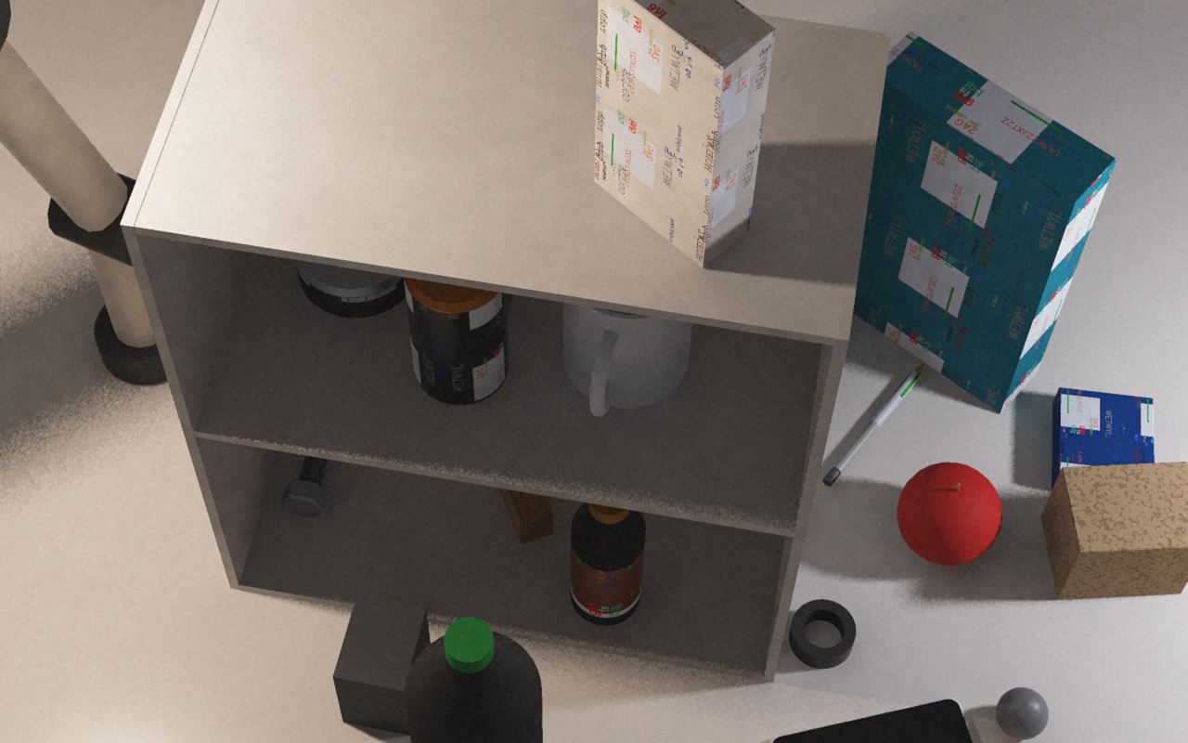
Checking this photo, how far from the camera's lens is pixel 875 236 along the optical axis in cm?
164.5

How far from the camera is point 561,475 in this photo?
54.25 inches

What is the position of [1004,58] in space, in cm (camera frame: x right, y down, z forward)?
(38.2, -29.1, 190.1)

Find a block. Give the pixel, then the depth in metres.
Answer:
(379, 662), 1.475 metres

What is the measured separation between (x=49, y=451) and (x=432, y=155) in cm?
58.8

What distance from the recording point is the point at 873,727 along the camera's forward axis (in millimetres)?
1535

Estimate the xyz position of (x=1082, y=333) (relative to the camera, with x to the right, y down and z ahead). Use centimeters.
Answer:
(41.6, -3.2, 173.8)

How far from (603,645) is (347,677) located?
210mm

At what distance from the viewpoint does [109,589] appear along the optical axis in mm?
1595

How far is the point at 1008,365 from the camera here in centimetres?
163.8

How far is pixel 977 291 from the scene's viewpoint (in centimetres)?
159.9

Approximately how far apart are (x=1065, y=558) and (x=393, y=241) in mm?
653

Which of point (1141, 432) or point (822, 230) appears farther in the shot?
point (1141, 432)

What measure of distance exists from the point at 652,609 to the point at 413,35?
52.5 cm

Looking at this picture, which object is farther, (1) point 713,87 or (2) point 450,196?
(2) point 450,196

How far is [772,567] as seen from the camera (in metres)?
1.606

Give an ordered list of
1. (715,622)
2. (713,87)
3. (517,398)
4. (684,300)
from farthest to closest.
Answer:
1. (715,622)
2. (517,398)
3. (684,300)
4. (713,87)

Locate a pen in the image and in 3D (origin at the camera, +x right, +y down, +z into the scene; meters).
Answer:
[872,426], at (0.229, 0.045, 1.675)

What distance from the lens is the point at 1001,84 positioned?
74.15 inches
